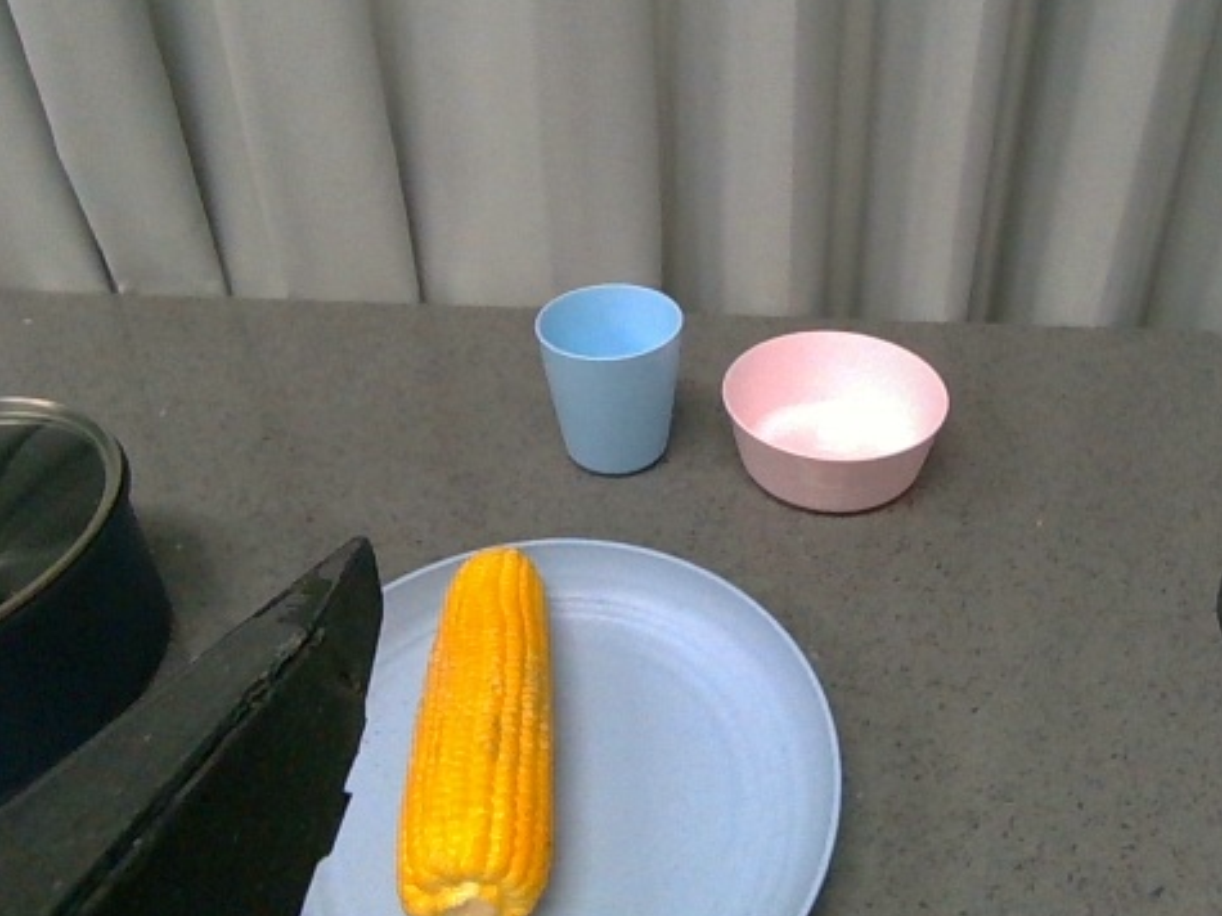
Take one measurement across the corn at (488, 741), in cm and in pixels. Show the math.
True size ≈ 4.8 cm
Opposite edges: (415, 741), (551, 741)
Apparent size = 551 - 415 = 136 px
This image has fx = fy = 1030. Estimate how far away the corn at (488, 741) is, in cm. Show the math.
Depth = focal length · true size / apparent size = 1030 · 4.8 / 136 = 36.4 cm
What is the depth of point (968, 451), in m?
0.58
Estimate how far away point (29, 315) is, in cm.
73.4
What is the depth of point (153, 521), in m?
0.54
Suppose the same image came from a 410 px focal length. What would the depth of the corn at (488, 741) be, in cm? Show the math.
Depth = focal length · true size / apparent size = 410 · 4.8 / 136 = 14.5 cm
